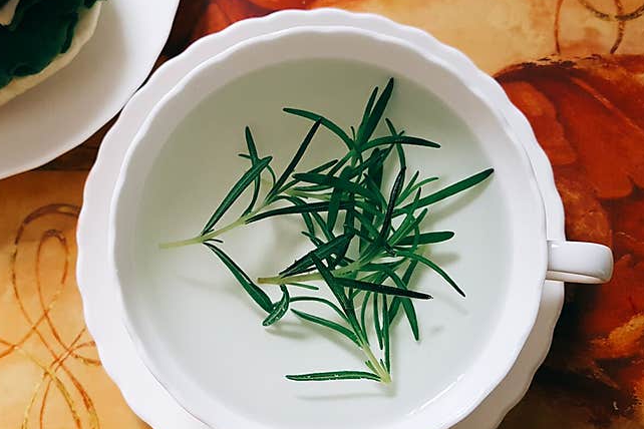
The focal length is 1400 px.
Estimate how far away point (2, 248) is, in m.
0.413
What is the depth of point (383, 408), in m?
0.360
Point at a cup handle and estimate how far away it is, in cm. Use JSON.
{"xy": [579, 262], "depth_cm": 34.7}
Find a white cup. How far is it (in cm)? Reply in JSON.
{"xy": [227, 324], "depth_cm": 37.0}
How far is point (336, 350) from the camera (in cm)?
36.7
